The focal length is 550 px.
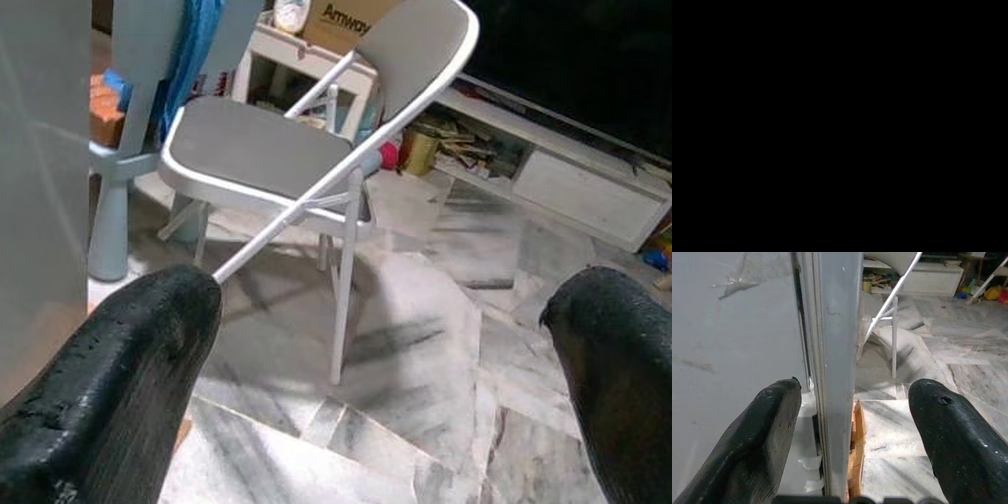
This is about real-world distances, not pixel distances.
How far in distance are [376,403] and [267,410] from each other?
9.53 inches

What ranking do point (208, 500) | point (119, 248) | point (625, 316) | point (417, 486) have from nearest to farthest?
point (625, 316)
point (208, 500)
point (417, 486)
point (119, 248)

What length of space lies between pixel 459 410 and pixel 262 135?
0.722 meters

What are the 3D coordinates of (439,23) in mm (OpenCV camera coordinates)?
(172, -379, 927)

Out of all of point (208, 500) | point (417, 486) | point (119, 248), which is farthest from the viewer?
point (119, 248)

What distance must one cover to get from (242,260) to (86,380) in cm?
87.0

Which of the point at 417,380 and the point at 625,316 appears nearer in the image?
the point at 625,316

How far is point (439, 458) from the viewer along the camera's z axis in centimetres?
107.9

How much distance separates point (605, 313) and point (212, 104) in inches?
43.06

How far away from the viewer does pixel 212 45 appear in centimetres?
107.1

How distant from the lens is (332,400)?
3.662ft

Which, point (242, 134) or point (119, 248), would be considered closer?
point (242, 134)

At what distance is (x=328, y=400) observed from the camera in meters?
1.112

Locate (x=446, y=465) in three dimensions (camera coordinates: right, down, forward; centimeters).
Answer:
(22.1, 42.4, 107.3)

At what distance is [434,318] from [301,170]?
66.1 centimetres

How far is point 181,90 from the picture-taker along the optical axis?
1.028 meters

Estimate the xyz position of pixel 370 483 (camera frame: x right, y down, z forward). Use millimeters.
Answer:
(63, 422, 985)

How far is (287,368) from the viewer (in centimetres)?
114.6

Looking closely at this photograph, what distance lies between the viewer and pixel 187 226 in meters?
1.373

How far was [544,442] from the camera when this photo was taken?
1206 millimetres

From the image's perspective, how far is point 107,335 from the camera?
0.233ft

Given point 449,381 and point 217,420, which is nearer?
point 217,420

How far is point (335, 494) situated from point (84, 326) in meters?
0.963
